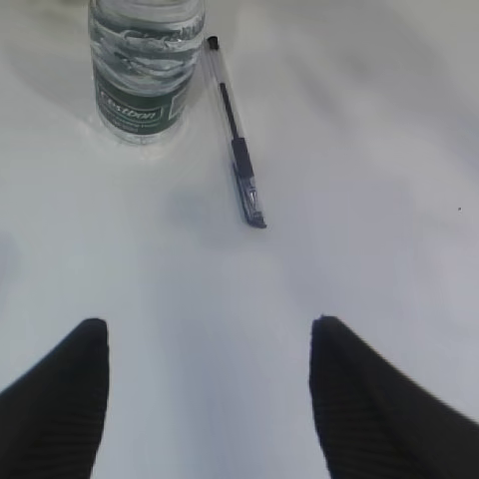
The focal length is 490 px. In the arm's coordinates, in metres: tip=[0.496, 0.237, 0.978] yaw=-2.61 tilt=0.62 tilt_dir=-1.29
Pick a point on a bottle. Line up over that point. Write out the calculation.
Bottle: at (145, 40)
Going straight down, the gripper lands at: (150, 344)
Gap right in the image: about -0.016 m
Gap up in the image: about 0.143 m
Image right, in the arm's axes = (cos(yaw), sin(yaw)) = (cos(-2.61), sin(-2.61)) = (-0.862, -0.507)
Image up, in the arm's axes = (-sin(yaw), cos(yaw)) = (0.507, -0.862)
Move = gap right * image right + gap up * image up = -0.016 * (-0.862, -0.507) + 0.143 * (0.507, -0.862) = (0.086, -0.115) m
Target = tip + move = (0.496, 0.237) + (0.086, -0.115) = (0.582, 0.122) m
Distance to move = sqrt(0.086^2 + (-0.115)^2) = 0.144 m
Lined up before the move (within 0.02 m)? 0.144 >= 0.02, so no
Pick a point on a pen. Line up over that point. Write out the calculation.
Pen: at (242, 167)
Going straight down, the gripper lands at: (150, 344)
Gap right in the image: about 0.062 m
Gap up in the image: about 0.123 m
Image right, in the arm's axes = (cos(yaw), sin(yaw)) = (cos(-2.61), sin(-2.61)) = (-0.862, -0.507)
Image up, in the arm's axes = (-sin(yaw), cos(yaw)) = (0.507, -0.862)
Move = gap right * image right + gap up * image up = 0.062 * (-0.862, -0.507) + 0.123 * (0.507, -0.862) = (0.009, -0.137) m
Target = tip + move = (0.496, 0.237) + (0.009, -0.137) = (0.505, 0.100) m
Distance to move = sqrt(0.009^2 + (-0.137)^2) = 0.137 m
Lined up before the move (within 0.02 m)? 0.137 >= 0.02, so no
